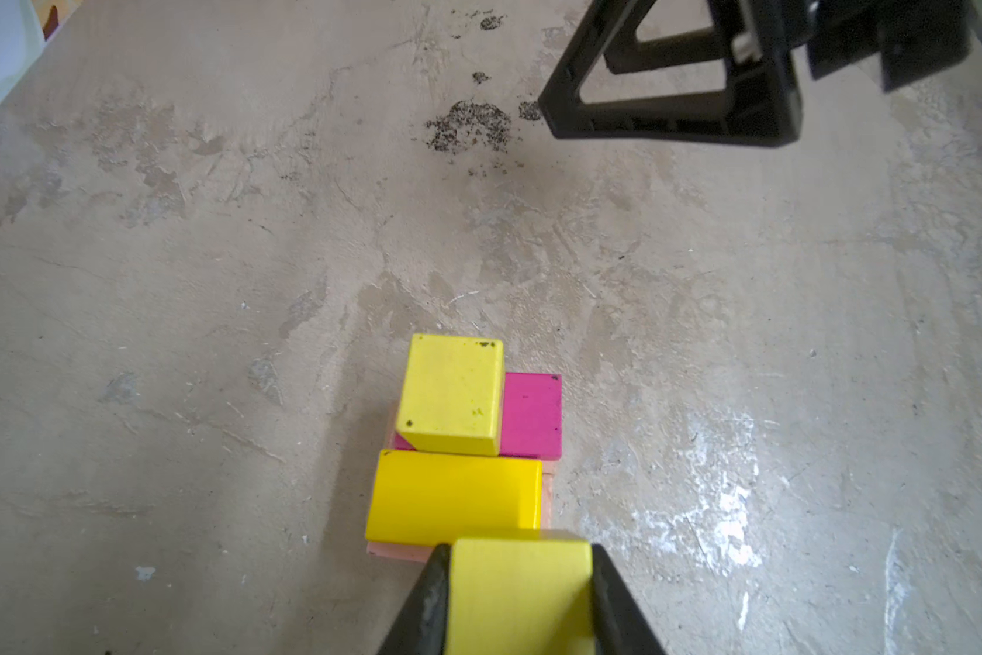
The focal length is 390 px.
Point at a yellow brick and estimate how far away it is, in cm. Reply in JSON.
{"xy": [453, 498], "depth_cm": 13.6}
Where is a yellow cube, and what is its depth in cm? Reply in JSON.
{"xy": [450, 395], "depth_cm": 11.7}
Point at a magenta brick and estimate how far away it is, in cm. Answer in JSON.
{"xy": [533, 413], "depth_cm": 14.6}
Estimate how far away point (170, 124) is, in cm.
26.7
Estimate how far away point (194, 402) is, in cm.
19.4
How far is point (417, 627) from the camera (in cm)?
6.9
